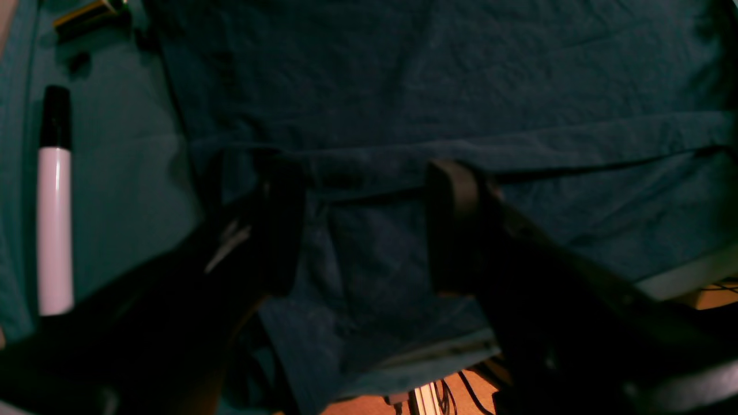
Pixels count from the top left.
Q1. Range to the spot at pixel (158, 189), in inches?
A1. Close to 8.0 in.

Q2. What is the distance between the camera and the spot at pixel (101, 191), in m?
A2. 0.198 m from the camera.

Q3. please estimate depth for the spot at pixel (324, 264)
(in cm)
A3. About 21.3 cm from the camera.

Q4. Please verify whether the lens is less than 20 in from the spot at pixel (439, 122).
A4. Yes.

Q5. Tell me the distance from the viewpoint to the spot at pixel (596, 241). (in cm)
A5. It's roughly 24.9 cm from the lens.

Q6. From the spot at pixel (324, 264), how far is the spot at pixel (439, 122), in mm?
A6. About 138 mm apart.

